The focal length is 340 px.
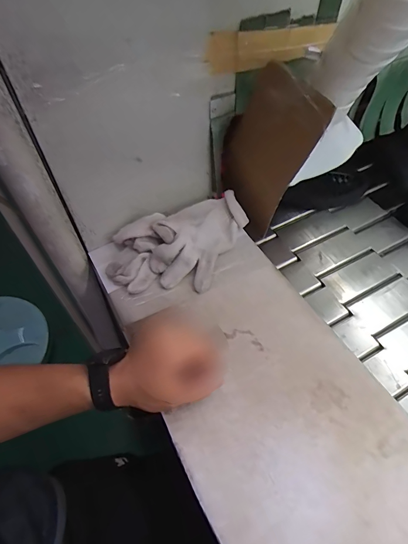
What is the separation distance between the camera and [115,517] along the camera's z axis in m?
0.470

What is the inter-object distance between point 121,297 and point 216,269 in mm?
148

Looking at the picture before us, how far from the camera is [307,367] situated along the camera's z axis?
43.9 cm

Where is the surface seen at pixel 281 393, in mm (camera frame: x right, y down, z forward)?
(95, 149, 420)

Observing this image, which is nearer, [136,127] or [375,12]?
[375,12]

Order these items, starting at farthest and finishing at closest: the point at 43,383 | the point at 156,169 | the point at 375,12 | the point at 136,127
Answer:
1. the point at 156,169
2. the point at 136,127
3. the point at 43,383
4. the point at 375,12

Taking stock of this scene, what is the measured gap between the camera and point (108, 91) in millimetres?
389

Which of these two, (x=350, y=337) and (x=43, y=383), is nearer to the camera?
(x=43, y=383)

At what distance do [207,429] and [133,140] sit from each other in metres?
0.378

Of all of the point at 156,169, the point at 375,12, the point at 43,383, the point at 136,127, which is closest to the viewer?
the point at 375,12

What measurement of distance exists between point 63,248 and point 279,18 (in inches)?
16.74

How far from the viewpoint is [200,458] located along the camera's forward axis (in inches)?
15.17

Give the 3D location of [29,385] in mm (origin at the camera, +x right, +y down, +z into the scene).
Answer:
(-205, 133, 403)

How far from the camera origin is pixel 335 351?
454mm

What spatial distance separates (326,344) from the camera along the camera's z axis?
0.461m

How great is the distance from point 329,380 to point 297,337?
0.067m

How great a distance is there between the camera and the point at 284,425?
400mm

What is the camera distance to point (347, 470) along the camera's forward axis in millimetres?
367

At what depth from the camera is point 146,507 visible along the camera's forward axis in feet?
1.563

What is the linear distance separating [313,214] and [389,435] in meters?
0.415

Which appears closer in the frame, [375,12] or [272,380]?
[375,12]

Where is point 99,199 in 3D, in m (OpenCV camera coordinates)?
(-0.157, -0.108, 0.514)

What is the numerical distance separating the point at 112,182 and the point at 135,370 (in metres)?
0.270
